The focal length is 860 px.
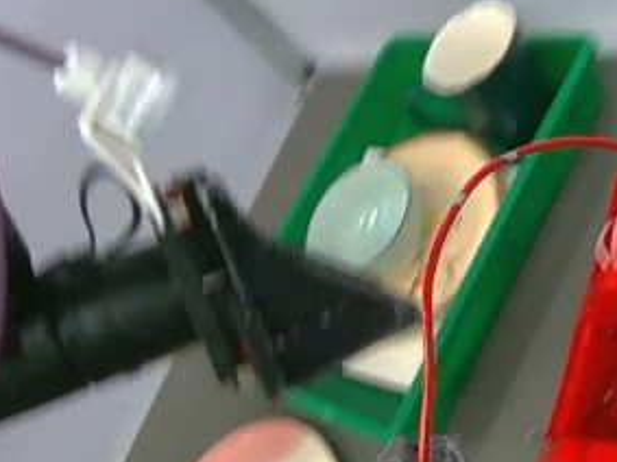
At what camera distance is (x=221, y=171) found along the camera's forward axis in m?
1.05

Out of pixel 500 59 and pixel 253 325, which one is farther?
pixel 500 59

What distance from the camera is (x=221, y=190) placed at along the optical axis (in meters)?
0.38

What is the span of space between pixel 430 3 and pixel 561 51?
21.4cm

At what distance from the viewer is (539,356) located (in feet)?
2.06

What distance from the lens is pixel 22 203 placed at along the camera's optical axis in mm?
901

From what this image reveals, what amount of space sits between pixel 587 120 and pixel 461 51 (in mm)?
121

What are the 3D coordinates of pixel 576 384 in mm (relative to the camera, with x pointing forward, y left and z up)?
(545, -178, -102)

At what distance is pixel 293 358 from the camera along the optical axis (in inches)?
15.46

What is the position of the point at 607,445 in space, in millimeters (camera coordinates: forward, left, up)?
(472, -174, -125)

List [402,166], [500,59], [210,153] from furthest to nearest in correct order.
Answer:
[210,153]
[402,166]
[500,59]

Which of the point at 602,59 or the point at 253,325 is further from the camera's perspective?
the point at 602,59

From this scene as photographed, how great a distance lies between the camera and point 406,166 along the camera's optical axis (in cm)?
78.7

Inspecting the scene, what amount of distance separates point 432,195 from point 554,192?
0.371ft

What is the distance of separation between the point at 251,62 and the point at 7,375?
740 mm

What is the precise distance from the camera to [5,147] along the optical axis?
2.914ft

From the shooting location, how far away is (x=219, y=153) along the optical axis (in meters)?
1.05

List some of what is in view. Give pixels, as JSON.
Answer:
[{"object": "single red cable", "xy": [430, 308]}]
